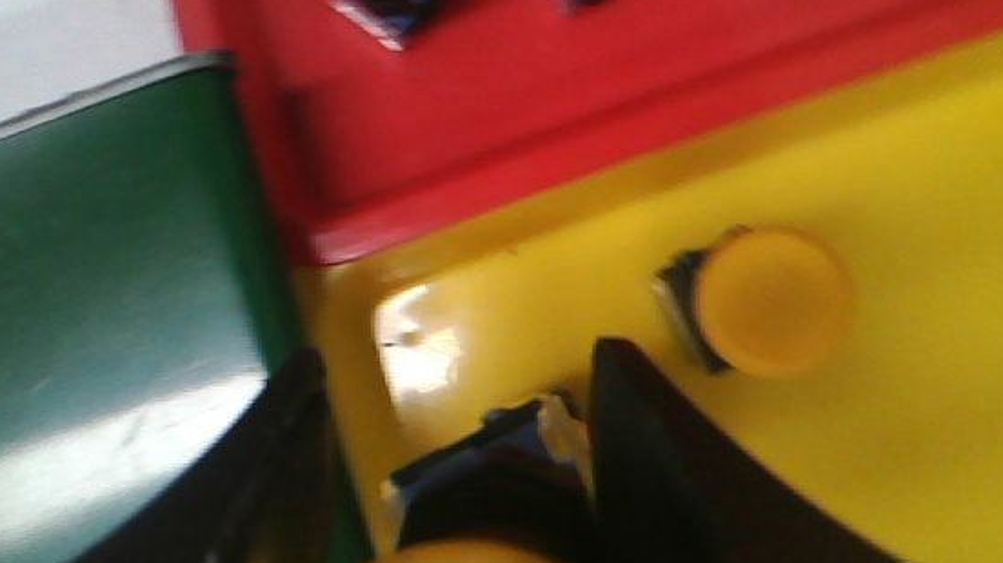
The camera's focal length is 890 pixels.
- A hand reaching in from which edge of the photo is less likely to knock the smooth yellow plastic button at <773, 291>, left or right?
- left
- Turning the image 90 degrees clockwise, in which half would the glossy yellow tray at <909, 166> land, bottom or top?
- bottom
